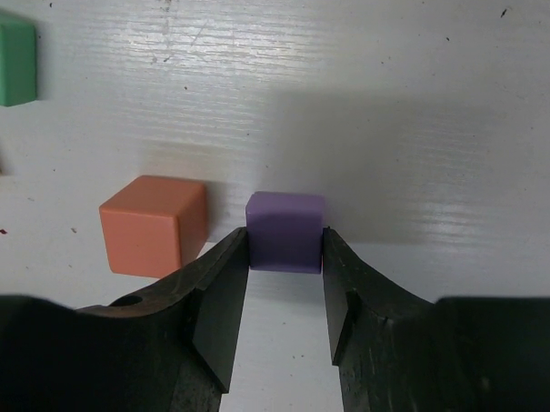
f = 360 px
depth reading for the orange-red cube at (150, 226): 4.9 inches
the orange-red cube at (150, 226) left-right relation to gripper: left
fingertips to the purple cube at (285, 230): 0.5 inches
